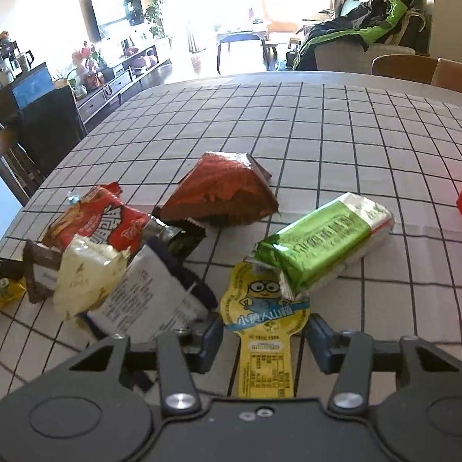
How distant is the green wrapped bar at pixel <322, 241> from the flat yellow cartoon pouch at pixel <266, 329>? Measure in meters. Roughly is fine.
~0.07 meters

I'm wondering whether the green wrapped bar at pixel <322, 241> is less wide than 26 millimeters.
No

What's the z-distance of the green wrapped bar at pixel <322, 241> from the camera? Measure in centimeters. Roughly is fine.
~19 centimeters

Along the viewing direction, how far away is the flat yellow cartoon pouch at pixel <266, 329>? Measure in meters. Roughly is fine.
~0.14 meters

